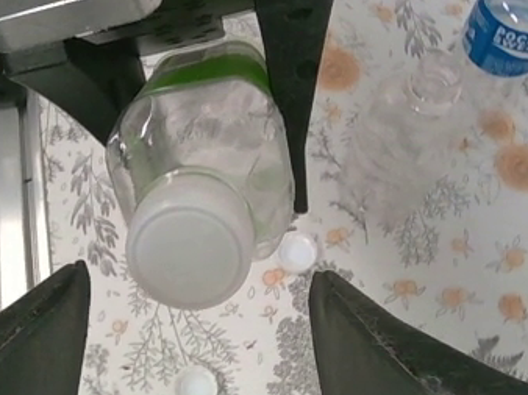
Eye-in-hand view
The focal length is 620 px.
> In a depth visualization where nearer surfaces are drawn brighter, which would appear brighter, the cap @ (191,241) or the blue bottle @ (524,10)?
the cap
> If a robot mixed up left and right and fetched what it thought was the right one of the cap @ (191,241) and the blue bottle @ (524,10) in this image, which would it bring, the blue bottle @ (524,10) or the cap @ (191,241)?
the cap
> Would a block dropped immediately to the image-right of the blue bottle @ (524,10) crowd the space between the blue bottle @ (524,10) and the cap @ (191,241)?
no
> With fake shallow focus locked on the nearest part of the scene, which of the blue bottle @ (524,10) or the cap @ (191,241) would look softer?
the blue bottle
